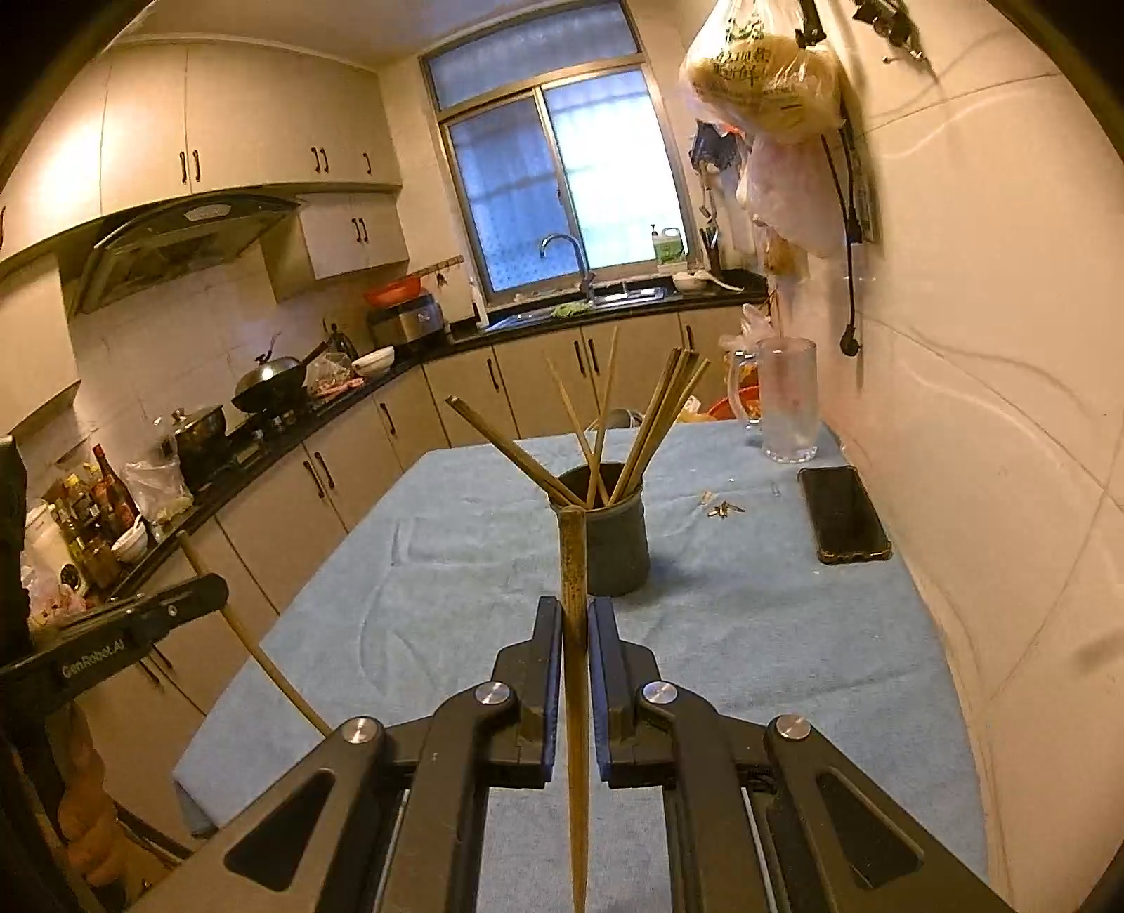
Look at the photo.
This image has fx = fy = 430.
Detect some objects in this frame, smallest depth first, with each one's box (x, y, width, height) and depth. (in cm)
- dark gray cup: [558, 462, 93, 134], 35.9 cm
- black smartphone: [798, 466, 93, 99], 36.5 cm
- clear glass mug: [727, 337, 93, 127], 48.1 cm
- white plastic bag: [746, 136, 99, 122], 51.1 cm
- black cooking pot: [232, 335, 95, 79], 119.5 cm
- white bowl: [672, 272, 35, 20], 138.8 cm
- white bowl: [352, 346, 43, 32], 147.3 cm

